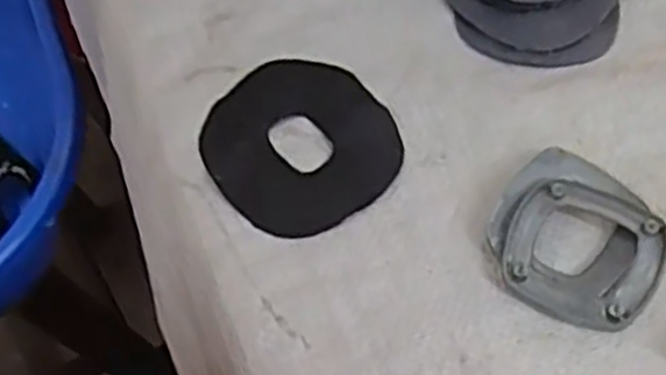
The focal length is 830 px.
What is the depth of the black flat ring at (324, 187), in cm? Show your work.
Opposite edges: (243, 77), (363, 209)
Actual span ~ 7.6 cm
Span in the image = sqrt((363 - 243)**2 + (209 - 77)**2) = 178 px
Depth = focal length * actual span / span in the image = 830 * 7.6 / 178 = 35.4 cm
